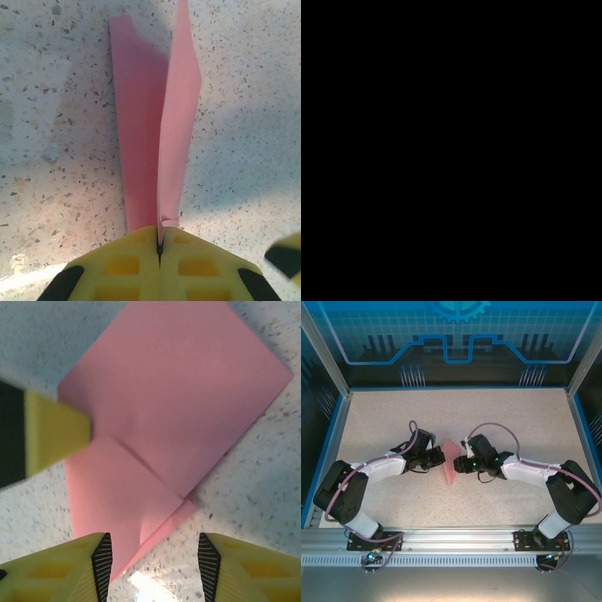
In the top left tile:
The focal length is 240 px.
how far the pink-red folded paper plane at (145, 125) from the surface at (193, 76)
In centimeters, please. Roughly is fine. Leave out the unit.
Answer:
5
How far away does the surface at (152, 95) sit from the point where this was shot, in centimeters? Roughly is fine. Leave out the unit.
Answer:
15
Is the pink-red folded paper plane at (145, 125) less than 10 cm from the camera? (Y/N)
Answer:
N
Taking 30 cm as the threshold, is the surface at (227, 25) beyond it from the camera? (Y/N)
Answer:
N
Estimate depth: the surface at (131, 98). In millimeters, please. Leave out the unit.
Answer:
145
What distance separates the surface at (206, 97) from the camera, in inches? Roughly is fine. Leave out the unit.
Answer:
7
